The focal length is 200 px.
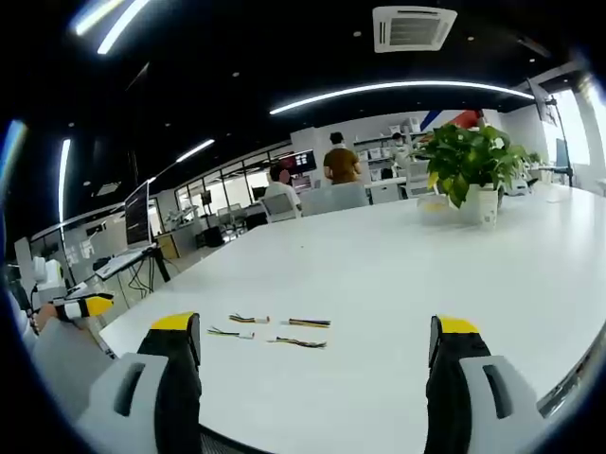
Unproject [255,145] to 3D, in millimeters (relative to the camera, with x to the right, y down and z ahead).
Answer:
(-1601, -2493, 5339)

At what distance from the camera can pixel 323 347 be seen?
0.771ft

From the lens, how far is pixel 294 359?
222mm

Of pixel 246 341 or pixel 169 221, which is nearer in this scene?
pixel 246 341

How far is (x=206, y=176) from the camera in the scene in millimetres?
5340

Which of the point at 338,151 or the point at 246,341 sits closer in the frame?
the point at 246,341

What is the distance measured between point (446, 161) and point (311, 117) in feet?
17.324

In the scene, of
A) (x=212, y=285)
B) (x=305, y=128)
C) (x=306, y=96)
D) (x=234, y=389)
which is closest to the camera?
(x=234, y=389)

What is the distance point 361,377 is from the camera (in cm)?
17.3

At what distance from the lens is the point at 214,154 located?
5.126 m

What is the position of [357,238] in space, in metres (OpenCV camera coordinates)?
(0.155, 0.028, 0.641)

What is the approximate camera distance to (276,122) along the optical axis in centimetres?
457.6

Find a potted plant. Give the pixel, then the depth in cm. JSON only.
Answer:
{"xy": [464, 169], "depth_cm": 41.8}

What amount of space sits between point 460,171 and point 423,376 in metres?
0.531

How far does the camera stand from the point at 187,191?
526.3 cm

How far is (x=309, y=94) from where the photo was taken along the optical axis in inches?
133.43

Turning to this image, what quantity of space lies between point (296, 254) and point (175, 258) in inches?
183.51

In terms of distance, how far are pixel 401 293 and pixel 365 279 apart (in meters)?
0.094
